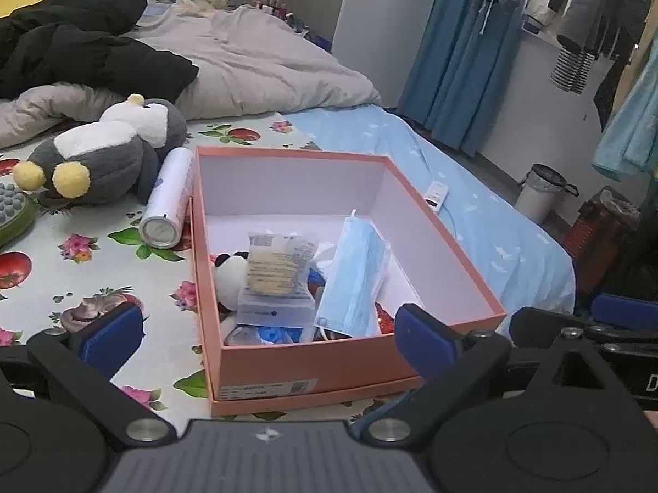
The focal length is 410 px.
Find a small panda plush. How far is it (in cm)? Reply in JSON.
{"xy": [229, 267], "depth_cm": 43.5}
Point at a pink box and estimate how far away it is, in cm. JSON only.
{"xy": [247, 191], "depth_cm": 62.4}
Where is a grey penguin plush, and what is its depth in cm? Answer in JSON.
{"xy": [92, 163], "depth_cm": 52.2}
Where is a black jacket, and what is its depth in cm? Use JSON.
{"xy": [67, 37], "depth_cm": 70.1}
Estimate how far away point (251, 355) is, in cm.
31.7
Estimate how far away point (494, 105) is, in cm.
216.1
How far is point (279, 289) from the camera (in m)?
0.416
